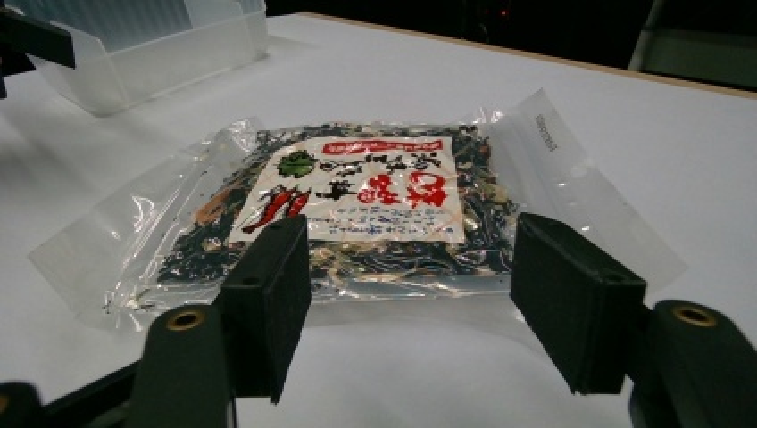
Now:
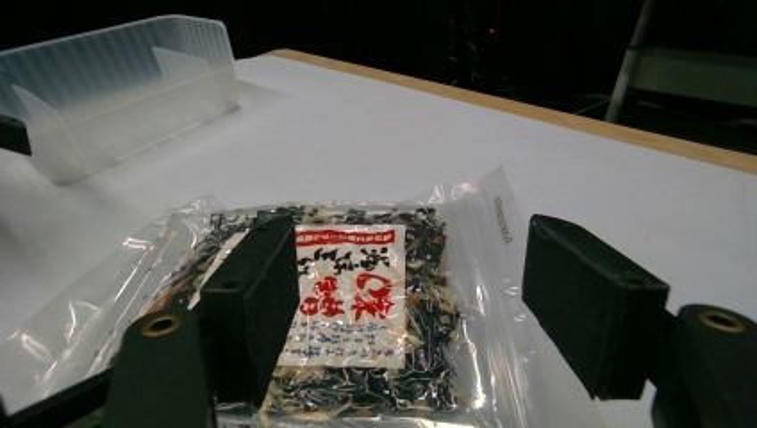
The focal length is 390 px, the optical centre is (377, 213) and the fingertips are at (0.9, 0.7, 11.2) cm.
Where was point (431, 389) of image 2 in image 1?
[492, 257]
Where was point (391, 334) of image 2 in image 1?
[449, 217]
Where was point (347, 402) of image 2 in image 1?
[412, 267]
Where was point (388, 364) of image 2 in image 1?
[449, 239]
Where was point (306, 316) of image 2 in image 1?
[364, 204]
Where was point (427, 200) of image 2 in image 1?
[468, 120]
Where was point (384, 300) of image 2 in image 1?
[439, 192]
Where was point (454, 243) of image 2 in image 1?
[499, 151]
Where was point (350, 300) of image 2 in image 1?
[405, 193]
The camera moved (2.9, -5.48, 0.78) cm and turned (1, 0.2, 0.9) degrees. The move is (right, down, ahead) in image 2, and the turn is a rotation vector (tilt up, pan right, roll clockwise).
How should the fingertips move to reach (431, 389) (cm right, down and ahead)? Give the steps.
Same point in image 1: (492, 257)
Lens distortion: small
Without the rotation = (492, 257) rotated by (-1, -0.2, -0.9) degrees = (491, 262)
Parallax in y = 262 - 389 = -127 px
Pixels from centre = 262 - 213 = 49 px
Depth = (focal length * move down - pixels from centre * move ahead) / parallax = (390 * (-5.48) - 49 * 0.78) / (-127) = (-2137.2 - 38.22) / (-127) = -2175.42 / (-127) = 17.1 cm
Right of the camera = (x - centre x) * depth / focal length = (431 - 377) * 17.1 / 390 = 2.4 cm
Down from the camera = (y - centre y) * depth / focal length = (389 - 213) * 17.1 / 390 = 7.7 cm
Offset = (right, down, depth) - fingertips = (2.4, 7.7, 17.1) - (0.9, 0.7, 11.2) = (1.5, 7.0, 5.9) cm
Would the fingertips close on that exact spot? no
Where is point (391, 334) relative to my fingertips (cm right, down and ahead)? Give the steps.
Same point in image 1: (449, 217)
Lens distortion: small
Without the rotation = (449, 217) rotated by (-1, -0.2, -0.9) degrees = (448, 223)
Parallax in y = 223 - 334 = -111 px
Pixels from centre = 223 - 213 = 10 px
Depth = (focal length * move down - pixels from centre * move ahead) / parallax = (390 * (-5.48) - 10 * 0.78) / (-111) = (-2137.2 - 7.8) / (-111) = -2145 / (-111) = 19.3 cm
Right of the camera = (x - centre x) * depth / focal length = (391 - 377) * 19.3 / 390 = 0.7 cm
Down from the camera = (y - centre y) * depth / focal length = (334 - 213) * 19.3 / 390 = 6.0 cm
Offset = (right, down, depth) - fingertips = (0.7, 6.0, 19.3) - (0.9, 0.7, 11.2) = (-0.2, 5.3, 8.1) cm
Would the fingertips close on that exact spot? no
